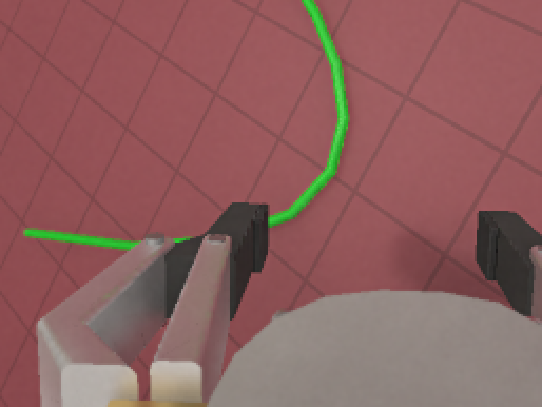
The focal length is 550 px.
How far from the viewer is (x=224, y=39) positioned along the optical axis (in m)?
0.265

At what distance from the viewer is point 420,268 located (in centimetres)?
21.4

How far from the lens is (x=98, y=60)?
31.8 cm

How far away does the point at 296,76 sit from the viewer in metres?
0.242
